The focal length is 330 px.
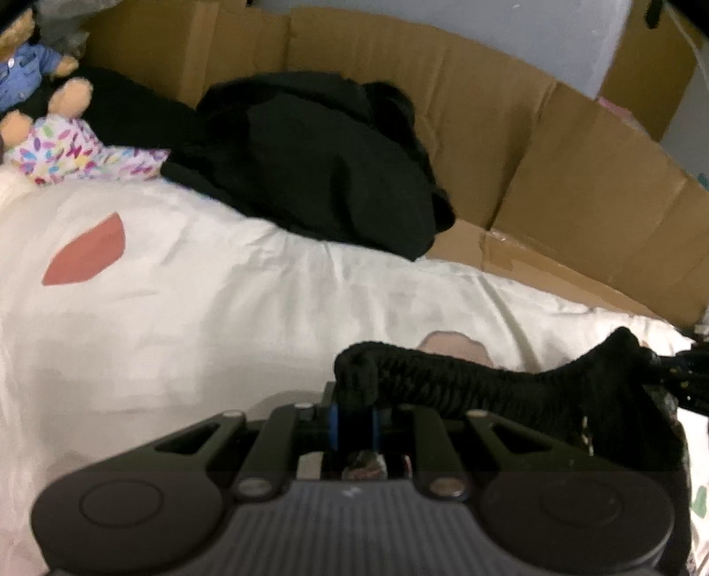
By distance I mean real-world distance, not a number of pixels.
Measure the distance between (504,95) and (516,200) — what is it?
5.19 inches

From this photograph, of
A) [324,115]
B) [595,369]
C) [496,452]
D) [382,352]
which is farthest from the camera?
[324,115]

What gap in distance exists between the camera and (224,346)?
220 millimetres

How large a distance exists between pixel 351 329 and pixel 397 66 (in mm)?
284

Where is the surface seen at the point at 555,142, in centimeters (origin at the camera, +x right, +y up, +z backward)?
(22.1, 18.8, -26.8)

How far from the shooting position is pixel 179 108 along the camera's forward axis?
31.6cm

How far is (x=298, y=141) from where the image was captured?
249 millimetres

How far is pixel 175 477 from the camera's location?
2.26 inches

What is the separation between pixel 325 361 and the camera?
228 mm

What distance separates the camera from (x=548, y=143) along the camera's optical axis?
273 mm

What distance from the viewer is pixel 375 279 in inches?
10.83

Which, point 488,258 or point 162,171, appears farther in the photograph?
point 488,258

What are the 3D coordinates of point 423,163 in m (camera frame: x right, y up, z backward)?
(0.081, 0.173, -0.338)

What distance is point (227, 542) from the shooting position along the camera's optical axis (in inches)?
1.64

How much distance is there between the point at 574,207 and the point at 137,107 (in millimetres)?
580

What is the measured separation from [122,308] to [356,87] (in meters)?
0.282

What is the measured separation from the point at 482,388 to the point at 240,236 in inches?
8.90

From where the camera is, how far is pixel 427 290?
10.91 inches

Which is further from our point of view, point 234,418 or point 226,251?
point 226,251

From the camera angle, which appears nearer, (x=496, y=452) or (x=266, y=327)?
(x=496, y=452)

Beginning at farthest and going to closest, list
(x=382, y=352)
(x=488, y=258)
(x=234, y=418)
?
(x=488, y=258)
(x=382, y=352)
(x=234, y=418)

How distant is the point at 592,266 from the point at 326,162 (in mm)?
378

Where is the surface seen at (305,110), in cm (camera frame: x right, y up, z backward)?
(-4.1, 18.1, -24.6)
